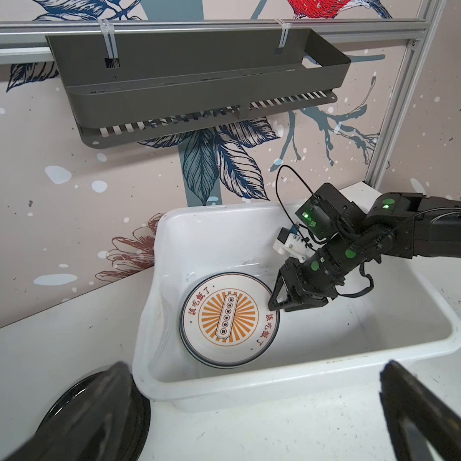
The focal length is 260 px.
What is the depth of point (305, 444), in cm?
36.5
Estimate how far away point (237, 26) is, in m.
0.40
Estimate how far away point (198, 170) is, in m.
0.56
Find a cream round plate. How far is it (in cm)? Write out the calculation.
Position in the image: (229, 325)
Edges: (212, 276), (244, 364)
Size in the image = sqrt((244 - 212)^2 + (364 - 276)^2) = 94 px
Actual size ≈ 17.5 cm
Depth = focal length * actual size / size in the image = 260 * 17.5 / 94 = 48.4 cm
